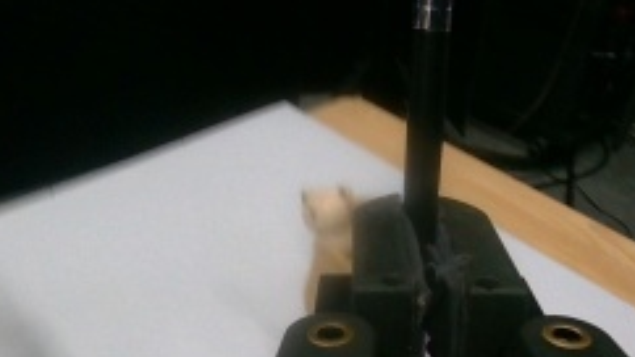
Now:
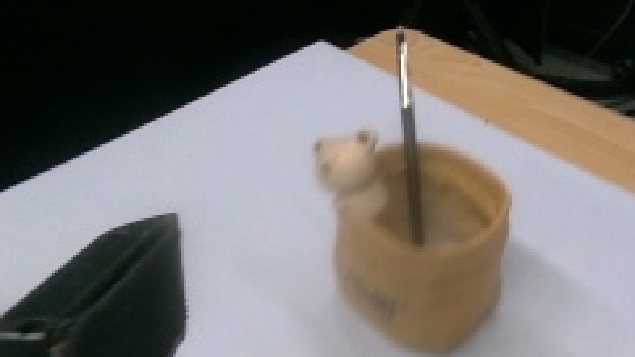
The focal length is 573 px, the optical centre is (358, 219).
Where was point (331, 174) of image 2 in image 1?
[317, 218]
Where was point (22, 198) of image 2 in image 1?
[14, 220]
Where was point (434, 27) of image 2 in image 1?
[373, 94]
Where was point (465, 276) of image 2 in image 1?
hidden
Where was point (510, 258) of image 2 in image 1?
hidden
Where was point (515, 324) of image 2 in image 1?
hidden
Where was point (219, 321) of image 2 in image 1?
[203, 335]
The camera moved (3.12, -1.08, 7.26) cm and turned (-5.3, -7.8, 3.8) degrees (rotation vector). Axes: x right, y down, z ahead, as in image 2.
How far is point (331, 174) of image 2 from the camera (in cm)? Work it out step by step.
Same point in image 1: (317, 218)
Lens distortion: small
With the camera's turn undone = (317, 218) rotated by (5.3, 7.8, -3.8) degrees = (393, 165)
Shift in x = 393 − 331 = 62 px
Pixels from centre = 393 − 358 = 35 px
Depth = (focal length × move right − pixels from centre × move ahead) ÷ shift = (573 × 3.12 − 35 × 7.26) ÷ 62 = (1787.76 − 254.1) ÷ 62 = 1533.66 ÷ 62 = 24.7 cm
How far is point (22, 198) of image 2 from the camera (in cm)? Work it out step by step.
Same point in image 1: (14, 220)
Lens distortion: small
With the camera's turn undone = (14, 220) rotated by (5.3, 7.8, -3.8) degrees = (111, 187)
Shift in x = 111 − 22 = 89 px
Pixels from centre = 111 − 358 = -247 px
Depth = (focal length × move right − pixels from centre × move ahead) ÷ shift = (573 × 3.12 − (-247) × 7.26) ÷ 89 = (1787.76 − (-1793.22)) ÷ 89 = 3580.98 ÷ 89 = 40.2 cm
